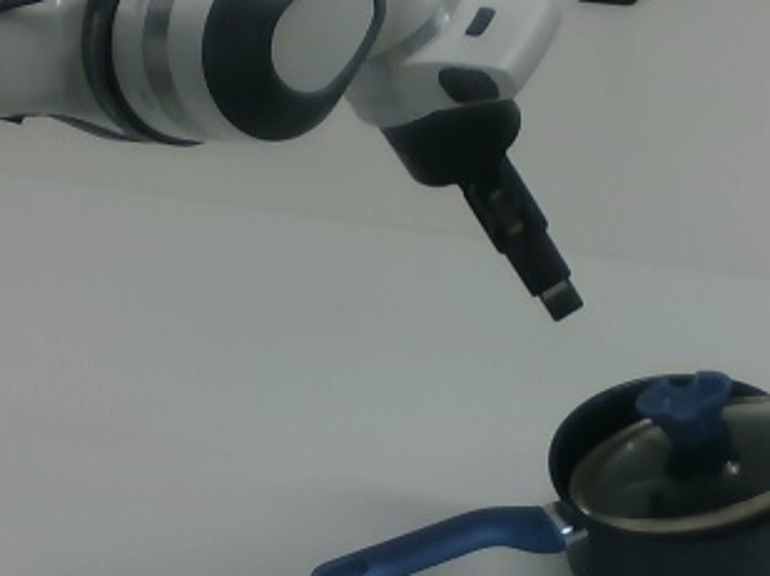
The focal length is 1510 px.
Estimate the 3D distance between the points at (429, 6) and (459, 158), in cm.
9.4
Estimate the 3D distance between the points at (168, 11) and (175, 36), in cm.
1.5
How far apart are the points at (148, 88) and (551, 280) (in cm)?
26.9
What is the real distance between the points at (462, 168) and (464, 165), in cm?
0.2
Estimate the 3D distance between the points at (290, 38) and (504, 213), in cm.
19.6
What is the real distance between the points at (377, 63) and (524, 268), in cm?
15.1
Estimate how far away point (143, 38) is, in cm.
73.3
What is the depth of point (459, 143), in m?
0.840
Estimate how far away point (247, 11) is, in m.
0.703
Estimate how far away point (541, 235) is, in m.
0.852
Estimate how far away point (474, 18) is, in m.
0.796
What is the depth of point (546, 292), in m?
0.907
